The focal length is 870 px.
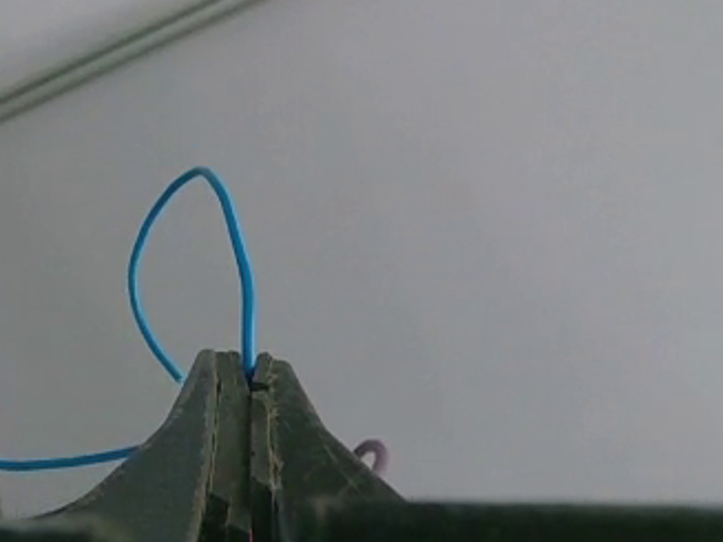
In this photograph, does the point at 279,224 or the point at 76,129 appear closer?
the point at 279,224

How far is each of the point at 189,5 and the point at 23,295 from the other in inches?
15.31

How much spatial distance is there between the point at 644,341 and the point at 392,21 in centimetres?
41.4

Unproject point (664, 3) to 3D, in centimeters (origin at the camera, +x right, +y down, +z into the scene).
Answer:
(29.2, -26.0, 87.3)

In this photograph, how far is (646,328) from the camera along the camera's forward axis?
84.8 cm

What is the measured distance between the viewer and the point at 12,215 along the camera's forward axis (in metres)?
1.006

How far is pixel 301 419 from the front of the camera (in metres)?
0.108

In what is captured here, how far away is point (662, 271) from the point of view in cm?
85.0

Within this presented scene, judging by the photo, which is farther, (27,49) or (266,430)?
(27,49)

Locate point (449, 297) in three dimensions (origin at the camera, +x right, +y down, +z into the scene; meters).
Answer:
(0.087, 0.026, 0.890)

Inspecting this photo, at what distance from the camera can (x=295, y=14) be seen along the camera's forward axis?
95.6 centimetres

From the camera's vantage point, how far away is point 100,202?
984 millimetres

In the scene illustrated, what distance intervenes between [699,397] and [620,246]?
0.155 meters

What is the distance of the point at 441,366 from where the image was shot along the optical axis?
88.5cm

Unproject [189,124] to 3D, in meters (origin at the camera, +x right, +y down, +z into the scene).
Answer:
(-0.196, -0.166, 0.970)

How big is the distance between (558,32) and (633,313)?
0.289 m

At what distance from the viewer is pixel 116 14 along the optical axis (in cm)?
94.2

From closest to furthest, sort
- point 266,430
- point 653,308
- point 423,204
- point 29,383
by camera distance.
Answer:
point 266,430, point 653,308, point 423,204, point 29,383

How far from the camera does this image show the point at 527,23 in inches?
35.45

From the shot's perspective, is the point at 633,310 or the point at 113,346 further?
the point at 113,346

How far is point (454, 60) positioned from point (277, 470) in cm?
86.3

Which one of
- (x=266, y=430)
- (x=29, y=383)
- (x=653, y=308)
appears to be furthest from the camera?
(x=29, y=383)

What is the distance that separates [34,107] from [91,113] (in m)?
0.080
